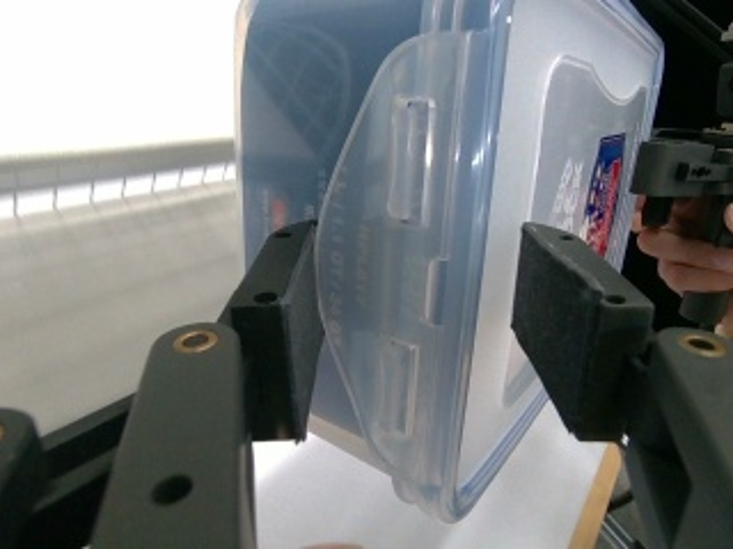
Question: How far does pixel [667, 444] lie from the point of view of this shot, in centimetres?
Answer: Around 6.7 centimetres.

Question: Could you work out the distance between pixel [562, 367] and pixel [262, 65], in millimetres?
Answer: It's about 106 millimetres.

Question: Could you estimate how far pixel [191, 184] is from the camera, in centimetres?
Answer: It's roughly 45.6 centimetres from the lens.

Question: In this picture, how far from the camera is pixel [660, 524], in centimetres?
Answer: It's roughly 6.3 centimetres from the lens.

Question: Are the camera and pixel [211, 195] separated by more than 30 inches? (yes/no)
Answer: No

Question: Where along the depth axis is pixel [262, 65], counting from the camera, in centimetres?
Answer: About 13.3 centimetres.

